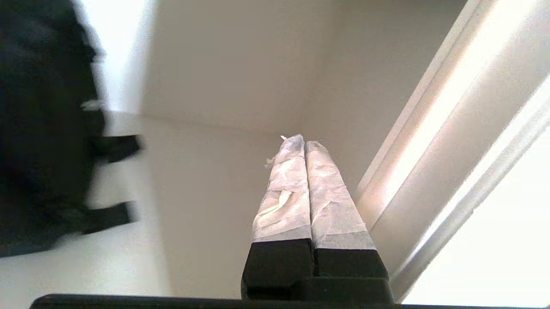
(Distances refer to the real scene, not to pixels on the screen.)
point (166,283) ↔ point (96,276) distance	7.4 cm.
distant one of point (118,209), point (155,277)	Point (118,209).
measured depth of point (59,254)	30.8 cm.
point (157,228) vs point (96,276) farther	Point (157,228).
point (166,283) depth from viewpoint	32.4 cm.
sensor-to-point (89,221) distance	34.0 cm.
